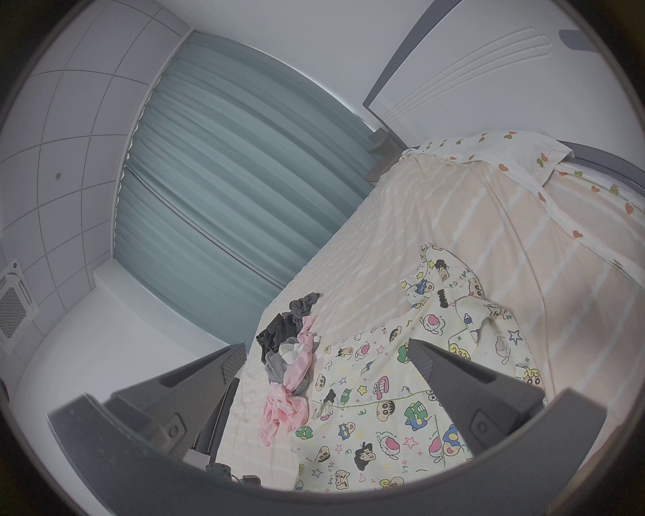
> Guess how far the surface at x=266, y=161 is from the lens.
Somewhere near 1.31 m.
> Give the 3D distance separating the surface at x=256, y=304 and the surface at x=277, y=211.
~1.16 m
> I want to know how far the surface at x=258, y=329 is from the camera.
About 1.49 m.
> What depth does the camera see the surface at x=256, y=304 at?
Approximately 1.99 m.
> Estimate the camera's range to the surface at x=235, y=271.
Approximately 1.78 m.
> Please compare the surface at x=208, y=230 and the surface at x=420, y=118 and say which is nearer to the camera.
Going with the surface at x=420, y=118.
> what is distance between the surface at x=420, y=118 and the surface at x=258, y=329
That's roughly 1.90 m.
